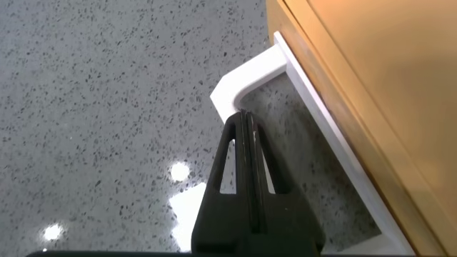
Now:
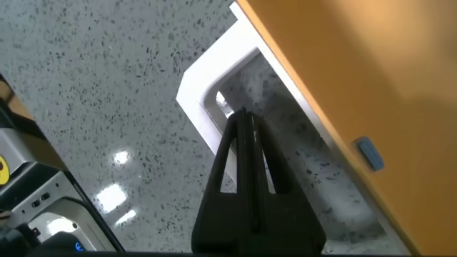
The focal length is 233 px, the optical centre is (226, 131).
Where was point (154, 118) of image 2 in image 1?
[70, 199]
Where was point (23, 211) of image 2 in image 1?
out of view
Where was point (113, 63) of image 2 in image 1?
[49, 152]
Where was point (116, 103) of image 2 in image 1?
[42, 183]
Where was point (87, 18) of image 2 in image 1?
[38, 118]
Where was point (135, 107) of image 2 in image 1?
[57, 188]
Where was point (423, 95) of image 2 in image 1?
hidden
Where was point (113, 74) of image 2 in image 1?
[47, 160]
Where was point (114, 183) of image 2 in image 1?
out of view
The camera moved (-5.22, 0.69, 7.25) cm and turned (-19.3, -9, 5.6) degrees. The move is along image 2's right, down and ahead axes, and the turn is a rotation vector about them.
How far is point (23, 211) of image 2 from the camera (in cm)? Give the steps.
In image 1: out of view, so can't triangulate
Estimated depth: about 34.7 cm
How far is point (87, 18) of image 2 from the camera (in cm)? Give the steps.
In image 1: (38, 118)
Lens distortion: small
Without the rotation = (38, 118) rotated by (19.3, 9, -5.6) degrees = (79, 57)
Parallax in y = 57 - 18 = 39 px
Pixels from centre = 57 - 131 = -74 px
Depth = (focal length * move down - pixels from centre * move ahead) / parallax = (233 * 0.69 - (-74) * 7.25) / 39 = (160.77 - (-536.5)) / 39 = 697.27 / 39 = 17.9 cm
